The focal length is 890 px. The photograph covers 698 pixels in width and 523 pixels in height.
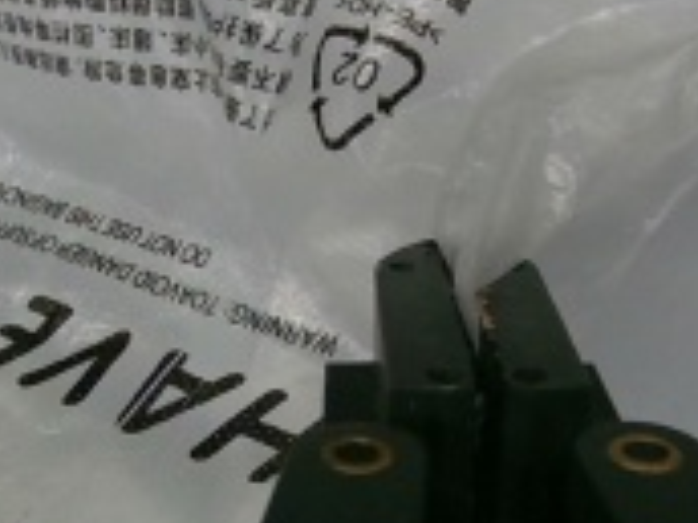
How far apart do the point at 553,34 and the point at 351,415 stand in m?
0.066

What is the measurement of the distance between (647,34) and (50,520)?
0.327 ft

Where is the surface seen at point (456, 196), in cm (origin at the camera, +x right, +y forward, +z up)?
(1.5, 12.1, 0.9)

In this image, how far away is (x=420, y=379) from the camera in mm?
81

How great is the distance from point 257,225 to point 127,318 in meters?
0.025

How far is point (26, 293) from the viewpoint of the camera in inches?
5.08

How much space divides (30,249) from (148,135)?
27 millimetres

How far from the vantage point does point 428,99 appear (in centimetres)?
12.6

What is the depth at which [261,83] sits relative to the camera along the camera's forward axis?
14.0 centimetres

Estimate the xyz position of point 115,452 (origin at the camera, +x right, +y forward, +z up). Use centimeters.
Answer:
(-2.9, 10.9, -2.4)

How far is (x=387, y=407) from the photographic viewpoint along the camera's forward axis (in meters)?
0.081

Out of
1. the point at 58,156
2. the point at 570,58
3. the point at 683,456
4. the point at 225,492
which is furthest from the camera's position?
the point at 58,156

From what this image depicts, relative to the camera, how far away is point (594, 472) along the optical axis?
0.069 meters

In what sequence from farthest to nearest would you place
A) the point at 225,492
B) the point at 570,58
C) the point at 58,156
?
the point at 58,156
the point at 570,58
the point at 225,492

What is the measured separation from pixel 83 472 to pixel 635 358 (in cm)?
8.1

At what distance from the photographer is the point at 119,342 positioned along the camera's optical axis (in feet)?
0.396

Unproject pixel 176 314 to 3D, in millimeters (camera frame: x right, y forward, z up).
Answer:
(-24, 123, -7)

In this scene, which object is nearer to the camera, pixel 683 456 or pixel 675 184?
pixel 683 456

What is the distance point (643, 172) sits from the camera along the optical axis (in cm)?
12.2

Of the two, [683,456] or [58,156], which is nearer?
[683,456]

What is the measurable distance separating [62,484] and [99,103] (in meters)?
0.071

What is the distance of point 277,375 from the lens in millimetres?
113

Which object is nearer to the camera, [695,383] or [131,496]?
[131,496]
